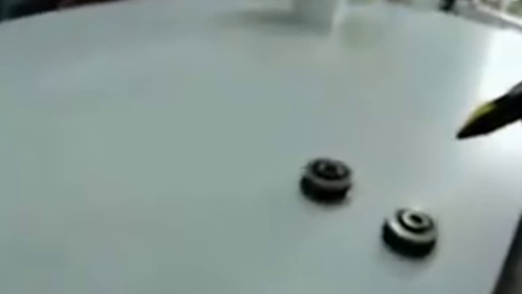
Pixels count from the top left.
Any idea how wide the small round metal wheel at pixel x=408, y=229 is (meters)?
approximately 0.041 m

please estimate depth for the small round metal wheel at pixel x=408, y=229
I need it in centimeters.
approximately 27.5 cm

